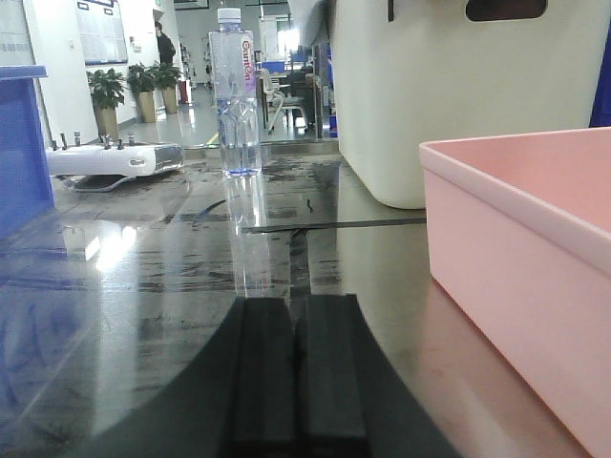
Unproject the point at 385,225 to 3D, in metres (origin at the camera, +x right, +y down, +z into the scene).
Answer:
(0.089, 0.018, 0.464)

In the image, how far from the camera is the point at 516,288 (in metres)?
0.239

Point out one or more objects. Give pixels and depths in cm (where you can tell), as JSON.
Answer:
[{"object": "white remote controller", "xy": [110, 157], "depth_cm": 62.9}, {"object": "clear water bottle", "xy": [237, 91]}]

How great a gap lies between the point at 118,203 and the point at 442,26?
0.416m

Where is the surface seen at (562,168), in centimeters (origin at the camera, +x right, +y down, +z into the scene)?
(20.0, -2.9, 35.5)

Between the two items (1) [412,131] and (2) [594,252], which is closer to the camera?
(2) [594,252]

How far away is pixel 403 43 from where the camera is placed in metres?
0.436

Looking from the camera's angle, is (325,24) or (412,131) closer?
(412,131)

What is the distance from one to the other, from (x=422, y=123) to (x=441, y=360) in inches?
10.21

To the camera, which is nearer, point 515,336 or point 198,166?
point 515,336

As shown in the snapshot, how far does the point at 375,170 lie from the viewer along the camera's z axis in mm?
504

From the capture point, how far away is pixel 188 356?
0.277 m

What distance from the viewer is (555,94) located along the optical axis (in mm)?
456

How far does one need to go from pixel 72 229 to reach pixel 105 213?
54 millimetres

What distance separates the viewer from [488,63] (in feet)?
1.446

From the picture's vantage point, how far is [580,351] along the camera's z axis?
0.196 meters

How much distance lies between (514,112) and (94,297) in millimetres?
407

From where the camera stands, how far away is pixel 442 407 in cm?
22.8
